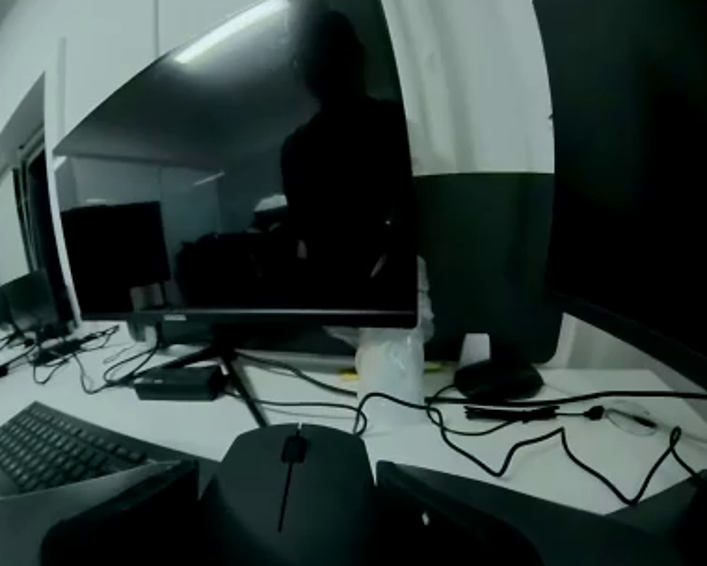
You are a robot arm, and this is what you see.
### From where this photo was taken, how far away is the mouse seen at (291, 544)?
5.4 centimetres.

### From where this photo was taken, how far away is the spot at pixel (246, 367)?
40.0 centimetres.

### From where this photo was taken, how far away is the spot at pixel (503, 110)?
41.7 centimetres.

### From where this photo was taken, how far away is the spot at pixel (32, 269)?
94.6 centimetres.

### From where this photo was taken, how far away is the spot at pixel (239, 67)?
25.2 centimetres.

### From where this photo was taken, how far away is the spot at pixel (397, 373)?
28.2 centimetres.

